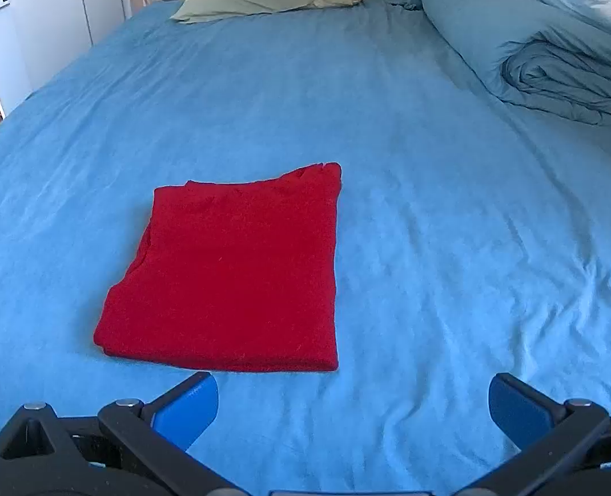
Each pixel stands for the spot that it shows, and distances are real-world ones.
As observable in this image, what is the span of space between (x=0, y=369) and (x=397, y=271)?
46.9 cm

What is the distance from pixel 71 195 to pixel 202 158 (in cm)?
22.5

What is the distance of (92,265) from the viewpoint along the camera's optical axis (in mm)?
491

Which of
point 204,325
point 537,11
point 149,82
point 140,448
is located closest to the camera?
point 140,448

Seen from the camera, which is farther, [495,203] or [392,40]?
[392,40]

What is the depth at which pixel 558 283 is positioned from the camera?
0.425m

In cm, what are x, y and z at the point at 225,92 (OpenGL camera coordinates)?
(-17.2, 33.0, -85.0)

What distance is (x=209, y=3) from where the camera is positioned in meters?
1.291

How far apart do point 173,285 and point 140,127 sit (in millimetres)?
461

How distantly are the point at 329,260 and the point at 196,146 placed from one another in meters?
0.355

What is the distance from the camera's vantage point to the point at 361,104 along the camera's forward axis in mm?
757

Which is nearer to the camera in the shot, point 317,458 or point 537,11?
point 317,458

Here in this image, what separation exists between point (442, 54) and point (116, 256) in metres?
0.902

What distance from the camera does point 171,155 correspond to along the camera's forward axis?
26.24 inches

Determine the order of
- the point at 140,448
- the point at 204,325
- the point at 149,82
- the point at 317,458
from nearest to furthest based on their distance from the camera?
the point at 140,448 → the point at 317,458 → the point at 204,325 → the point at 149,82

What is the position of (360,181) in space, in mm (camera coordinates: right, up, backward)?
(75, 93, -579)

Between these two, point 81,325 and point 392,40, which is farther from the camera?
point 392,40

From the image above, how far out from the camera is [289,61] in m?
0.968

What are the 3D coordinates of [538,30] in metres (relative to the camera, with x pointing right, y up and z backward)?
(0.439, 0.447, -0.668)

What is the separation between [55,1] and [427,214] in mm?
1933

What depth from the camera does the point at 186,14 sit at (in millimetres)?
1283

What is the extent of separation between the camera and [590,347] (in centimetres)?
35.7

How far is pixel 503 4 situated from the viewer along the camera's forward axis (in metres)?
0.708
